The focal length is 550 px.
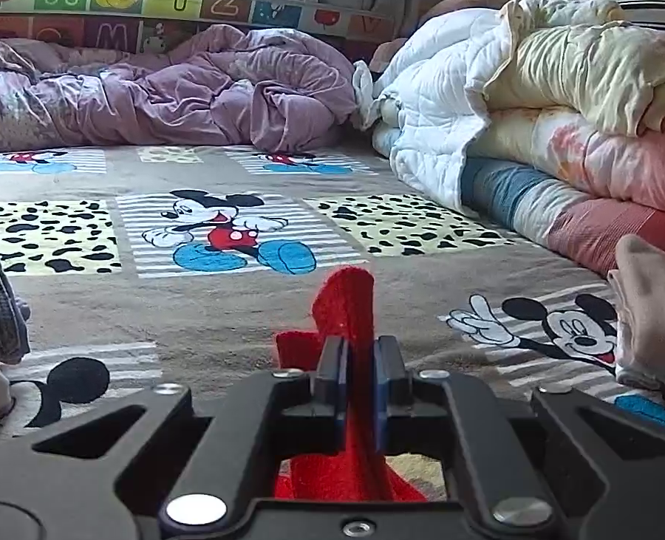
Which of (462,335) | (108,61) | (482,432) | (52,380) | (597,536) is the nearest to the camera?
(597,536)

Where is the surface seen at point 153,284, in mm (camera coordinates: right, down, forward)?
(-198, 18, 588)

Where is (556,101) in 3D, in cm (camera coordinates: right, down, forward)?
(38.2, -28.4, 85.7)

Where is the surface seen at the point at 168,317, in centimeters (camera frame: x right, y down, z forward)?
(-16.0, 4.8, 52.2)

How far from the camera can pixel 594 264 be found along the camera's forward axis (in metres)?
0.747

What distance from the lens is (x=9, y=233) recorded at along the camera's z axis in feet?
2.168

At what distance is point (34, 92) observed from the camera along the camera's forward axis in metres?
1.131

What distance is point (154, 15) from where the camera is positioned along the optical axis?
4.707 feet

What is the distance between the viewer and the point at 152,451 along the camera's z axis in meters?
0.076

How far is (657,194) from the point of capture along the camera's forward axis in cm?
66.9

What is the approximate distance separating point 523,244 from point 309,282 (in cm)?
39.9

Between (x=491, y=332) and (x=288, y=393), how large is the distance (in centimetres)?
50.6

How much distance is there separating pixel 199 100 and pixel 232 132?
0.127 meters

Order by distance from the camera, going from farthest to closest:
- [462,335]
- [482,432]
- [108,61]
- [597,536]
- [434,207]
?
[108,61] → [434,207] → [462,335] → [482,432] → [597,536]

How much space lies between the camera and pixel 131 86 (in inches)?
48.32

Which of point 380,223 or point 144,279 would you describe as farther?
point 380,223

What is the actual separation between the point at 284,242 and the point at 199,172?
1.329 feet

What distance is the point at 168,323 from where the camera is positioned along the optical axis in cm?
51.1

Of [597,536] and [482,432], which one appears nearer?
[597,536]

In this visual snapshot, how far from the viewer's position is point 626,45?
712 mm

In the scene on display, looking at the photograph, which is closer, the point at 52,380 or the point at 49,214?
the point at 52,380

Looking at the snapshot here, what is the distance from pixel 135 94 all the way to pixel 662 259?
3.831ft
